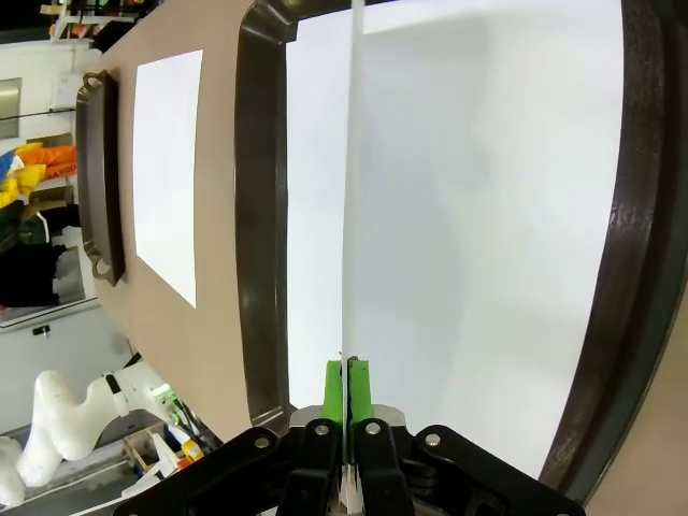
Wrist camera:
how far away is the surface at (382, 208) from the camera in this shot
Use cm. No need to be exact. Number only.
23

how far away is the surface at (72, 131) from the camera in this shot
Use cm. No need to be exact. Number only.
310

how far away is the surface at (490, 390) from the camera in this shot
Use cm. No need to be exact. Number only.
21

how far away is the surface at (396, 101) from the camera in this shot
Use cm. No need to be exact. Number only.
21

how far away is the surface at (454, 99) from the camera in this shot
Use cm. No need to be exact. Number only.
18

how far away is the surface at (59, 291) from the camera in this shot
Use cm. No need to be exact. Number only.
346

